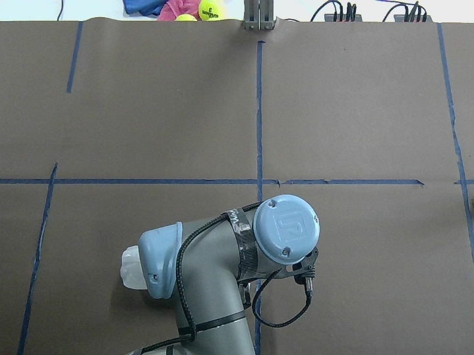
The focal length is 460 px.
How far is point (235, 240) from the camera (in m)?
0.496
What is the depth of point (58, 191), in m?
0.887
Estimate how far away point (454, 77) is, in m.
0.985
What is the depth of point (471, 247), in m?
0.854
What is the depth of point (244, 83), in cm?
97.8
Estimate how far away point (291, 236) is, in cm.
49.6
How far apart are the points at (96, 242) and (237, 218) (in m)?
0.448
